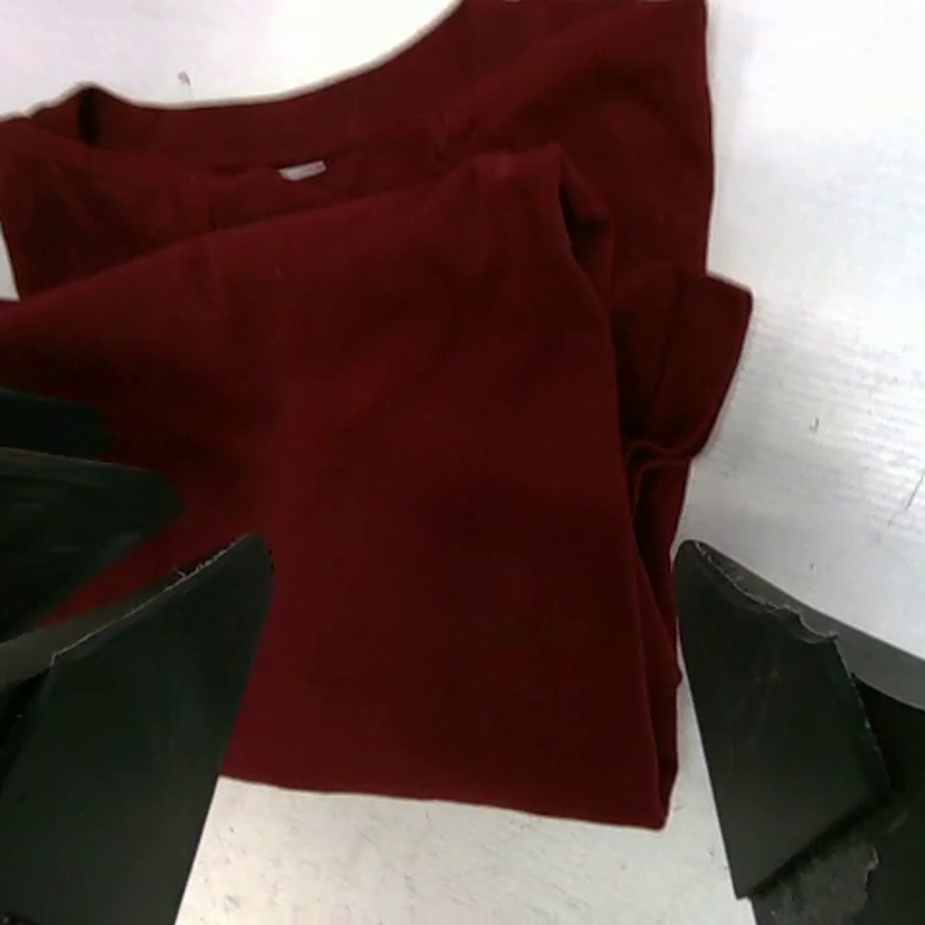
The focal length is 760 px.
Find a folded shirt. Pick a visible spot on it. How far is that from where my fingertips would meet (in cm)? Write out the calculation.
Where the fingertips would meet: pixel (469, 558), depth ≈ 14.9 cm
Folded shirt: pixel (405, 463), depth ≈ 23.1 cm
Ahead = object depth - fingertip depth = 23.1 - 14.9 = 8.2 cm
Right of the fingertips ≈ -2.3 cm
Down from the fingertips ≈ -2.0 cm
Distance = sqrt(ahead^2 + right^2 + down^2) = sqrt(8.2^2 + (-2.3)^2 + (-2.0)^2) = 8.7 cm
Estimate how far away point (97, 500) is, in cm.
19.0
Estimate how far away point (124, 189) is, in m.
0.27
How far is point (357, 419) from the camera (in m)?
0.23
